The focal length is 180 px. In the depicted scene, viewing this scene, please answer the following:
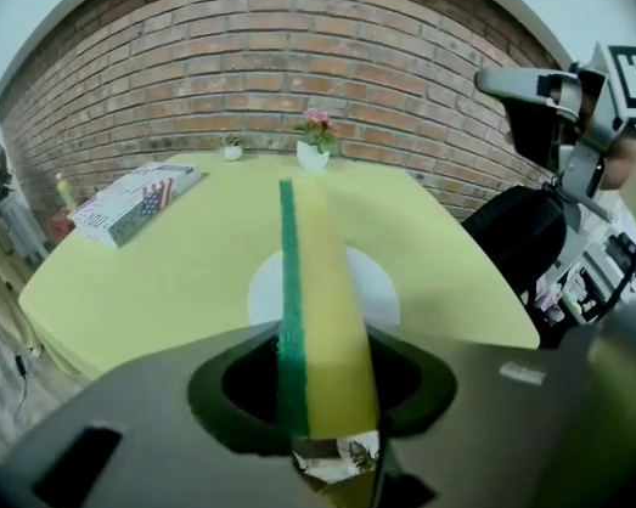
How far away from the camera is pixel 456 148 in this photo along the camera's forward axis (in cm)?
52.0

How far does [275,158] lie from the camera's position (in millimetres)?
500

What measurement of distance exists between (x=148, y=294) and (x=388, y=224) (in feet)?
1.204

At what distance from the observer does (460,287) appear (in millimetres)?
223

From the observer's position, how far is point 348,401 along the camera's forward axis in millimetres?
79

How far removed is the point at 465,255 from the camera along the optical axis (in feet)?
0.891

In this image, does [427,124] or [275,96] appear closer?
[275,96]

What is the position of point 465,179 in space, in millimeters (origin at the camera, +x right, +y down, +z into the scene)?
(615, -294, 607)

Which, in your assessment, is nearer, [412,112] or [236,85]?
[236,85]

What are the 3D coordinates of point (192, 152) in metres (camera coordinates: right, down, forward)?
(-0.434, -0.343, 0.497)

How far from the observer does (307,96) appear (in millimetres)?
412

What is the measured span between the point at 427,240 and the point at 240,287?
29.8 centimetres

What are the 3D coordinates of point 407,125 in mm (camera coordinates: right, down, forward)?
(296, -406, 474)

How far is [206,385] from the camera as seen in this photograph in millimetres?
51

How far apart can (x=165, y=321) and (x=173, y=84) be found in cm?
67.7

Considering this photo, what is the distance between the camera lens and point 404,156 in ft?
1.803

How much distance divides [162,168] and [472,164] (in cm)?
102.6

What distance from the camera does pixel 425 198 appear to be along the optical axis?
1.362 feet

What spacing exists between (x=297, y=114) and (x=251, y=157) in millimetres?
192

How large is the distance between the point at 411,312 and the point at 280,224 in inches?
8.63

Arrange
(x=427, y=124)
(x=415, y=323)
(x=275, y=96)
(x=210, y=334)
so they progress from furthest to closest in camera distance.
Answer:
(x=427, y=124)
(x=275, y=96)
(x=415, y=323)
(x=210, y=334)

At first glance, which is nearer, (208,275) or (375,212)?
(208,275)

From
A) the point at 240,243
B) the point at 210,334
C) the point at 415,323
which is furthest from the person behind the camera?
the point at 240,243
